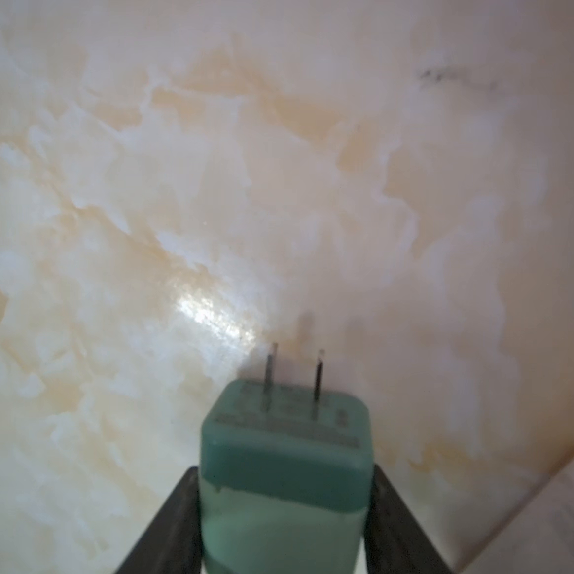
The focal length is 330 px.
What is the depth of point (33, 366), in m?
0.115
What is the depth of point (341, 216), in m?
0.085
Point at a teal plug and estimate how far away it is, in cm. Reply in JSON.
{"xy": [285, 471], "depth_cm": 7.5}
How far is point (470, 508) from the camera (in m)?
0.097
